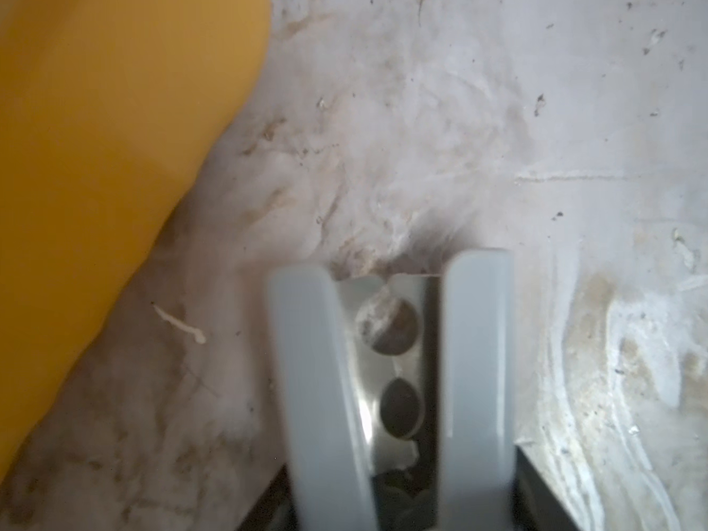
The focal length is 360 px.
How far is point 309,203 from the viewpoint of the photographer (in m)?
0.103

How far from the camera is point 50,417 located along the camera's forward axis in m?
0.109

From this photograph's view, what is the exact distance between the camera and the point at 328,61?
0.348ft

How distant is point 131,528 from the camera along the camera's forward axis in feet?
0.340

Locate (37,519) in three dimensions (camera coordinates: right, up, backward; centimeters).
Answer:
(-8.5, -6.5, -10.8)

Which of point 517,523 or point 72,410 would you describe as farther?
point 72,410

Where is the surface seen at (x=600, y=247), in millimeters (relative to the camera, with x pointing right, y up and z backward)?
(68, 5, -91)

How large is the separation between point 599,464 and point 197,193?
0.428 feet

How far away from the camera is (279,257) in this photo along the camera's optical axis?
0.103 metres

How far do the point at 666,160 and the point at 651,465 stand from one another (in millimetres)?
78

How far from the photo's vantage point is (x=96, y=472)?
0.106 meters

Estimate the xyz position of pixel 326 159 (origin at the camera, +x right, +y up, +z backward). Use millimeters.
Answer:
(-7, 28, -104)

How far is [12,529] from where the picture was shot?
109 millimetres

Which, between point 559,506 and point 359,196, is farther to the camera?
point 359,196

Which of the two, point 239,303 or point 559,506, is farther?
point 239,303

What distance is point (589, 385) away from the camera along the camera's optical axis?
0.089m

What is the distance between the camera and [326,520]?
0.072 metres

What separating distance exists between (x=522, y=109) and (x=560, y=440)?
0.282ft

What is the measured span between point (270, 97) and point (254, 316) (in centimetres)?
5.9

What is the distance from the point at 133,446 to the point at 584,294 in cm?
12.9

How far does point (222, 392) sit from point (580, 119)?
12.3cm
